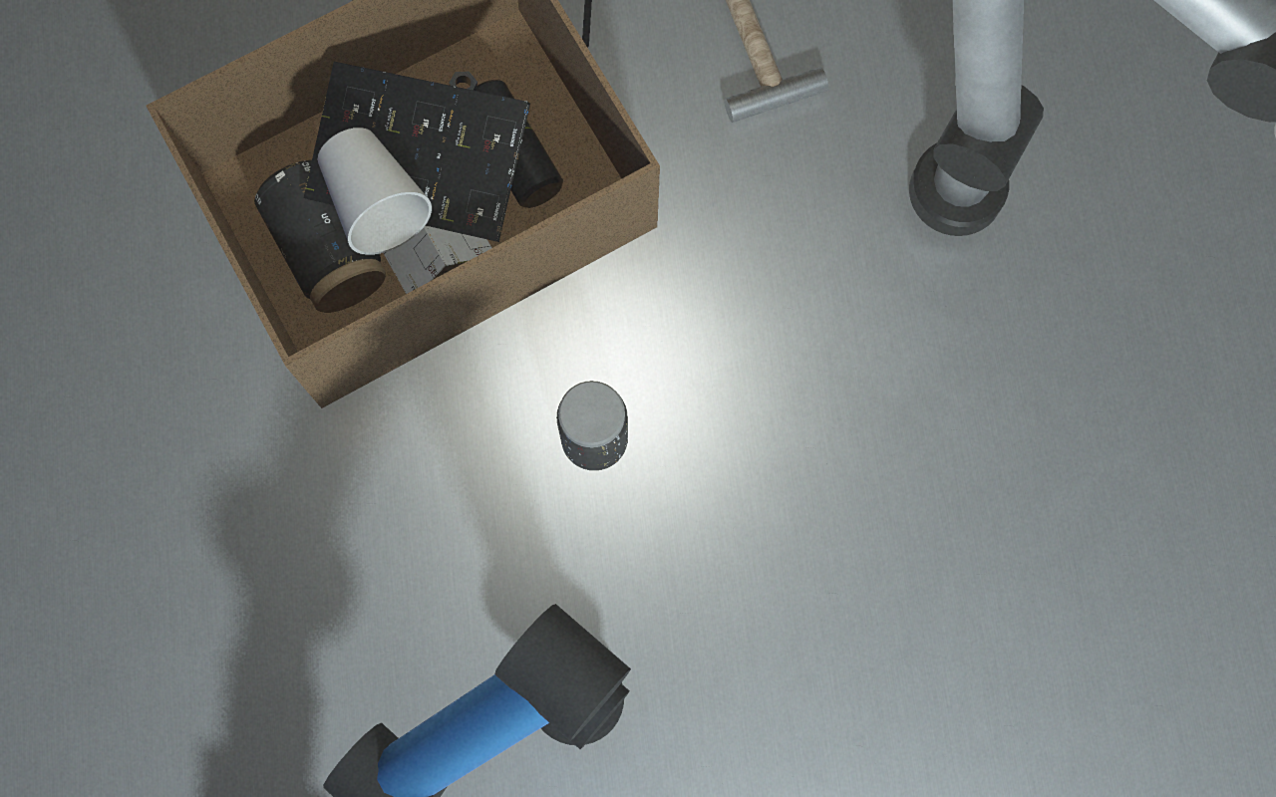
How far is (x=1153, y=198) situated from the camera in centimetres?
164.5

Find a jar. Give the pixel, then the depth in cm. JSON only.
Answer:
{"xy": [592, 425], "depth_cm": 146.1}

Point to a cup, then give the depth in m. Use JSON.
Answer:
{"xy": [368, 183], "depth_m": 1.435}

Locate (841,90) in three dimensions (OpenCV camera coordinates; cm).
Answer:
(22.2, -33.6, 167.4)

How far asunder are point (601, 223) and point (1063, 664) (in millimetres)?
635

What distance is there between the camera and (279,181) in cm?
155.3

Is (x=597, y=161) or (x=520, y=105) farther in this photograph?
(x=597, y=161)

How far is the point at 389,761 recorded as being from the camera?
1.241 metres

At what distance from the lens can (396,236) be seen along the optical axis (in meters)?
1.503

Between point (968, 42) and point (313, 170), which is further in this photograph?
point (313, 170)

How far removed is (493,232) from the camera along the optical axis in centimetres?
150.6

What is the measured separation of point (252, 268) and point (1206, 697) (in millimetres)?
1063

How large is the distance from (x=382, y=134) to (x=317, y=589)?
1.503 feet

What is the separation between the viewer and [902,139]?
166.1 cm

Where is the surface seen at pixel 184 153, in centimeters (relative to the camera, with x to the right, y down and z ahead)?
(-45.7, -24.7, 155.1)

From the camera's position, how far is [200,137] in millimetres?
1580

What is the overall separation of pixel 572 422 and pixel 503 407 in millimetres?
149

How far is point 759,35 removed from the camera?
166.3 cm
